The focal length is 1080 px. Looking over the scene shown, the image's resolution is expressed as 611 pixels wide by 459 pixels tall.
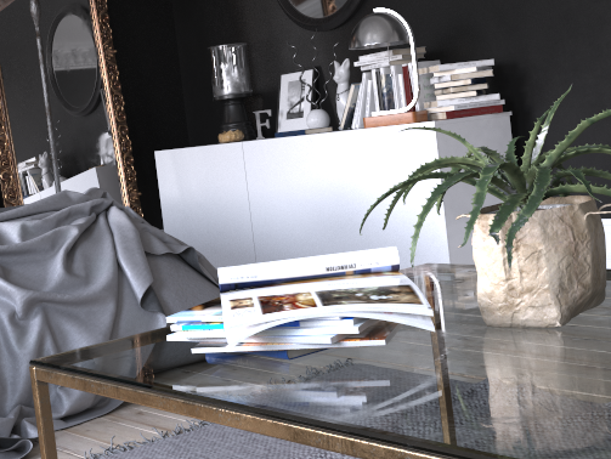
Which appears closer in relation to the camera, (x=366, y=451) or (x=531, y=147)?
(x=366, y=451)

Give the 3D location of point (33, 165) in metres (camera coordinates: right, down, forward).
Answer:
(-1.73, -0.41, 6.75)

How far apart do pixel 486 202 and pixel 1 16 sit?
11.0 ft

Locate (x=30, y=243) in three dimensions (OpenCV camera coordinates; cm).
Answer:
(-102, 5, 396)

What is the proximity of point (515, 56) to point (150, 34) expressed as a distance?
2.98m

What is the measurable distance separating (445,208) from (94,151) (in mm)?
2842

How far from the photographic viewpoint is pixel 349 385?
1.54 metres

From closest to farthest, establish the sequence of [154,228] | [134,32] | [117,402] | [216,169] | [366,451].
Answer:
[366,451] < [117,402] < [154,228] < [216,169] < [134,32]

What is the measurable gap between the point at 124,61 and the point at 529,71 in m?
3.06

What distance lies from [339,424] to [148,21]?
6466 millimetres

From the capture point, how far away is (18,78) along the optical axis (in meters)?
6.73

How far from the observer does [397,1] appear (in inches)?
237

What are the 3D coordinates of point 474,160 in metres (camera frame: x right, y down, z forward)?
(0.29, -0.12, 1.89)

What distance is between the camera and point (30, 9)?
6158 millimetres

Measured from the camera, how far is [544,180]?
1703mm

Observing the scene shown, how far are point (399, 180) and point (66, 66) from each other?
9.02ft

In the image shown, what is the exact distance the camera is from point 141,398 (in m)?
1.69

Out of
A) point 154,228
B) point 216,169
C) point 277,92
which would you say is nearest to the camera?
point 154,228

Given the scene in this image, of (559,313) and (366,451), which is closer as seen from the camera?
(366,451)

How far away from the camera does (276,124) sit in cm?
679

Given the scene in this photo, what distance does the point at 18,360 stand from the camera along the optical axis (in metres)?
3.73

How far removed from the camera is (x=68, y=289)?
394cm

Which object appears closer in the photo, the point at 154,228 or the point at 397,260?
the point at 397,260
